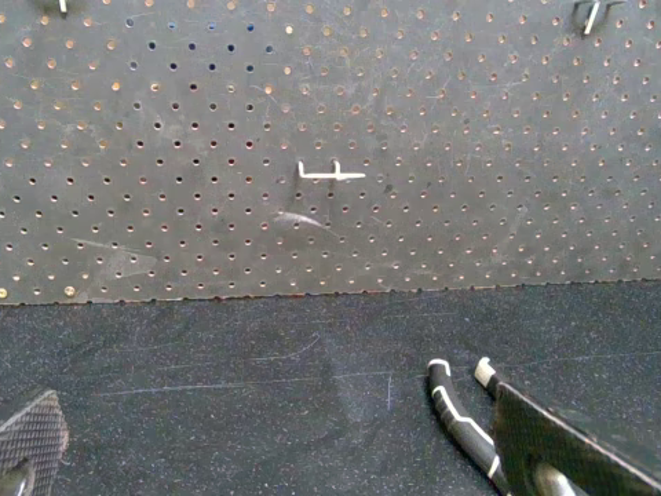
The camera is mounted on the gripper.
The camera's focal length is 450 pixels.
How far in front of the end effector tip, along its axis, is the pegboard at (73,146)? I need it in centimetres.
roughly 23.1 centimetres

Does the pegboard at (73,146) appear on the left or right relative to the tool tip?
left

